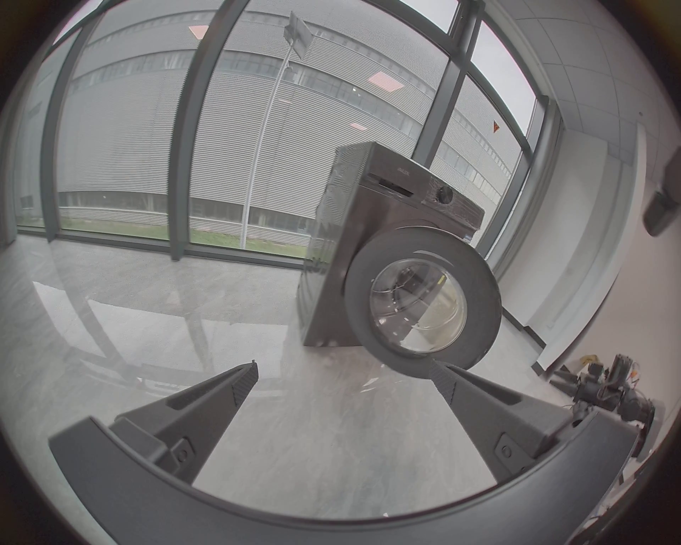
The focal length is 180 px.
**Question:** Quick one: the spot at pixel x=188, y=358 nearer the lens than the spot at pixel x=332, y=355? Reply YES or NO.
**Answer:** YES

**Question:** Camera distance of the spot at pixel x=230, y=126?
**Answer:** 778 mm

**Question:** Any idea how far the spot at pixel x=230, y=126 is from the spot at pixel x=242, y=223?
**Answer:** 607 mm

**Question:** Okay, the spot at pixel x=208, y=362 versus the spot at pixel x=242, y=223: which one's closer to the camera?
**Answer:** the spot at pixel x=208, y=362

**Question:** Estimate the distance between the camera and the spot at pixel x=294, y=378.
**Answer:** 665 mm

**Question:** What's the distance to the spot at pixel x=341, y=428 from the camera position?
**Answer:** 545 mm

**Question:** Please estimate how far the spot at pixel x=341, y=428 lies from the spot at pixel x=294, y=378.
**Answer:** 264 mm

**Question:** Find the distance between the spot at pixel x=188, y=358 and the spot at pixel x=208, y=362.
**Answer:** 84 mm

